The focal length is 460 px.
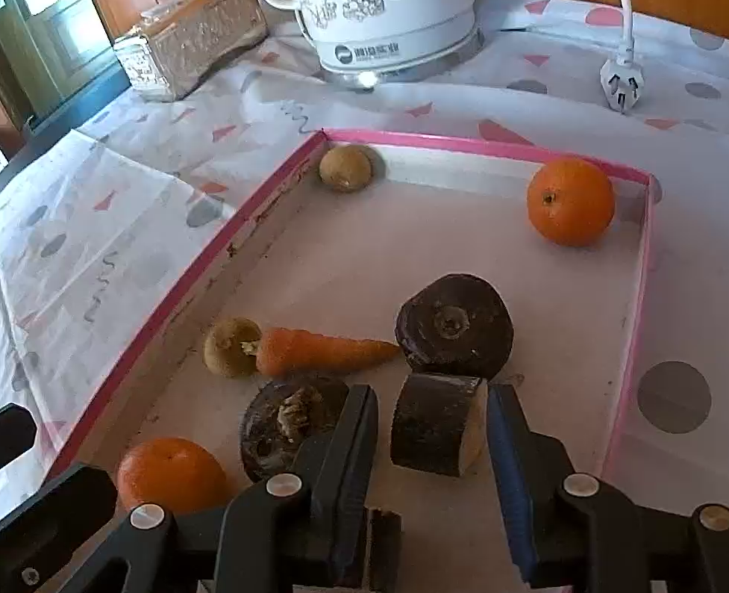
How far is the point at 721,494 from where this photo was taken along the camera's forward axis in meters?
0.113

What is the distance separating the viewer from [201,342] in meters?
0.215

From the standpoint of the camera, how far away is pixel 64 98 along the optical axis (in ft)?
10.069

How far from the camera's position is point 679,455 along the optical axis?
0.127 m

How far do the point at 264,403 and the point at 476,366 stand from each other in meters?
0.074

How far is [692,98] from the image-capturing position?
0.247 m

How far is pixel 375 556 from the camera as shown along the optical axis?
0.367ft

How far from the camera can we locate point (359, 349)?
0.178 metres

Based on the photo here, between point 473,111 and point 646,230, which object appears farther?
point 473,111

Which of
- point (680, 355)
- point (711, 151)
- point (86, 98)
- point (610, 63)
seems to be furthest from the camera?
point (86, 98)

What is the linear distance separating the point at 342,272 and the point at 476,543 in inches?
5.34

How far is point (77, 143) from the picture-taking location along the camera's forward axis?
0.501 m

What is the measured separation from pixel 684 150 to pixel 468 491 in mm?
210

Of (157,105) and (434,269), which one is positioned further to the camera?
(157,105)

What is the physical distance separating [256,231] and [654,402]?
203mm

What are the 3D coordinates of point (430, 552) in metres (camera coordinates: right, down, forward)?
(0.019, 0.084, 0.133)

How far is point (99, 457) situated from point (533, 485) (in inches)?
7.30

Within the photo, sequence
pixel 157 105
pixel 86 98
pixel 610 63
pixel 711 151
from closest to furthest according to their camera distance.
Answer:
1. pixel 711 151
2. pixel 610 63
3. pixel 157 105
4. pixel 86 98

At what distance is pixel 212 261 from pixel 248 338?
56mm

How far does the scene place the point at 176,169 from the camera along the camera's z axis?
34.9 centimetres

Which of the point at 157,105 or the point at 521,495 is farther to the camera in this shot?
the point at 157,105

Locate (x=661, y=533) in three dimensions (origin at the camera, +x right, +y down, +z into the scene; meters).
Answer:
(0.052, 0.045, 0.063)

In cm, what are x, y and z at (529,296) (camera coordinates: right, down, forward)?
(6.8, 0.0, 18.2)
